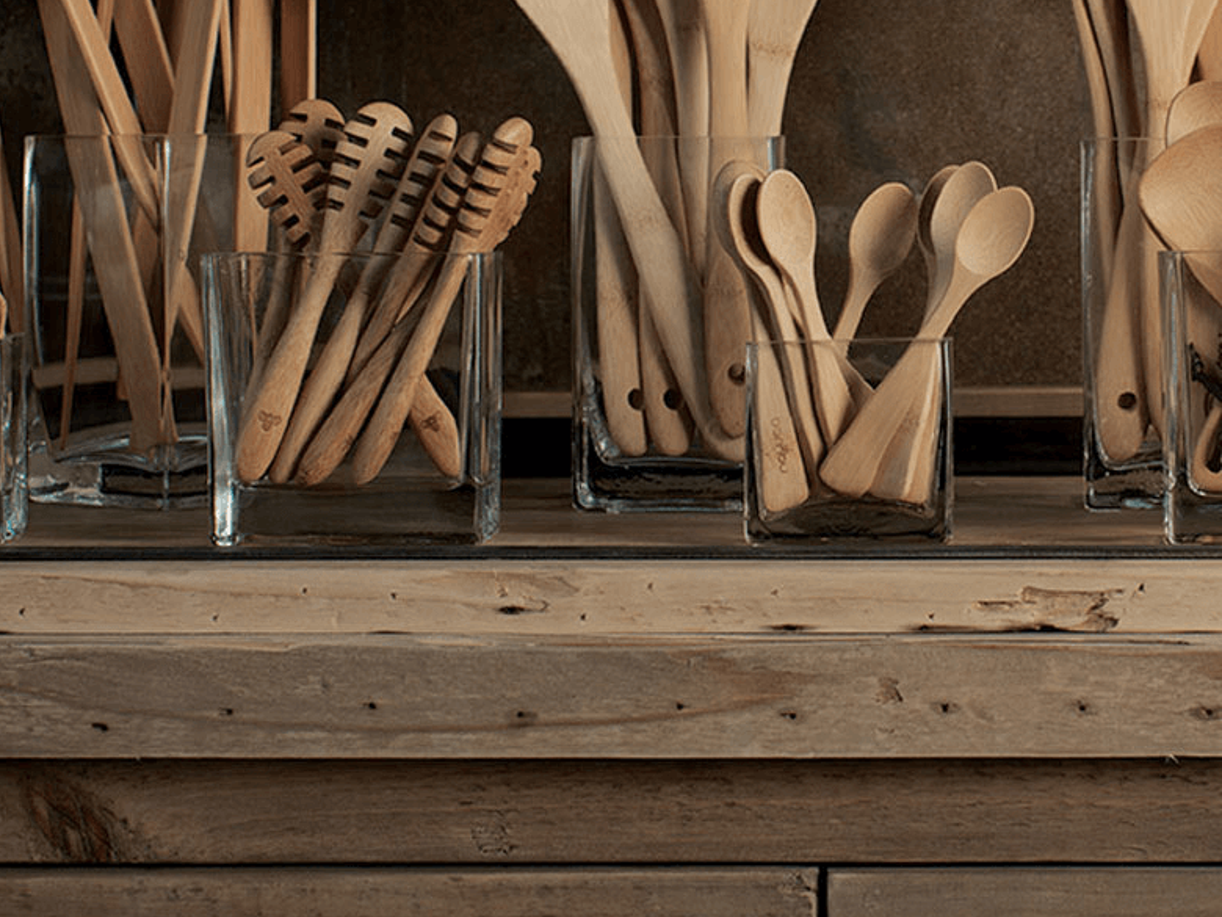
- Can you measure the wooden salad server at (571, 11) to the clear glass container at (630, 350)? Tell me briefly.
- ~0.15 m
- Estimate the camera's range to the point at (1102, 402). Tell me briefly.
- The camera is 1.36 m from the point at (1102, 402).
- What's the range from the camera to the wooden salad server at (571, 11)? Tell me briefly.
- The camera is 1.39 m from the wooden salad server at (571, 11).
